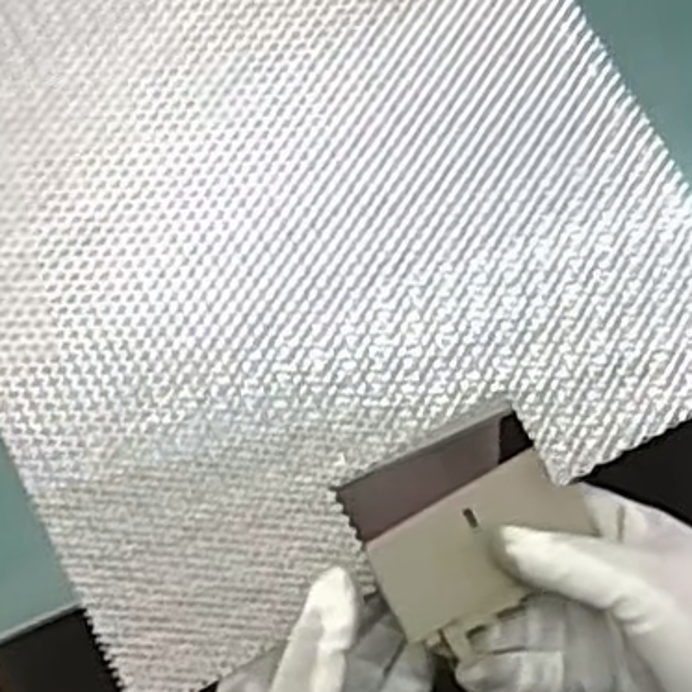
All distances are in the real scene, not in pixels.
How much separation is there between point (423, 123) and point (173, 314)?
0.125 meters

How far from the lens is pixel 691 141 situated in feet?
3.666

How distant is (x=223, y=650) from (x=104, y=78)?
0.231 meters

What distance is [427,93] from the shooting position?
0.473 m

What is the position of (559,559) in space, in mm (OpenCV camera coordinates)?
(78, 78, 434)

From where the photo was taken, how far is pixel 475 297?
0.457 m

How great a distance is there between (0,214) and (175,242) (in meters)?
0.068

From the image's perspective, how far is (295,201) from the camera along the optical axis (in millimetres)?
470

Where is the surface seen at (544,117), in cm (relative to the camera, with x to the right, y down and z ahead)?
(7.9, -9.1, 46.8)

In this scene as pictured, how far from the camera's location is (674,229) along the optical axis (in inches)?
17.88

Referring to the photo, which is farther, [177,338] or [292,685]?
[177,338]

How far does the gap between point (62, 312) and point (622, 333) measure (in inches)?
8.50

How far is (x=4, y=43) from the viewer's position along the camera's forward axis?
48.4 centimetres

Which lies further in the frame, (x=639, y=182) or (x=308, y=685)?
(x=639, y=182)

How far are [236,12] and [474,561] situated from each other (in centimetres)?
24.1

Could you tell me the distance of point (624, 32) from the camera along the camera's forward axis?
109.0 cm

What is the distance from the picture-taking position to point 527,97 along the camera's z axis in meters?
0.470

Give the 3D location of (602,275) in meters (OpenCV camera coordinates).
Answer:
(0.100, -0.027, 0.457)

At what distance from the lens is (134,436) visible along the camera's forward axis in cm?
45.2

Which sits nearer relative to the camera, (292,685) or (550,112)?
(292,685)

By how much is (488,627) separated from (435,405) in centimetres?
9.1
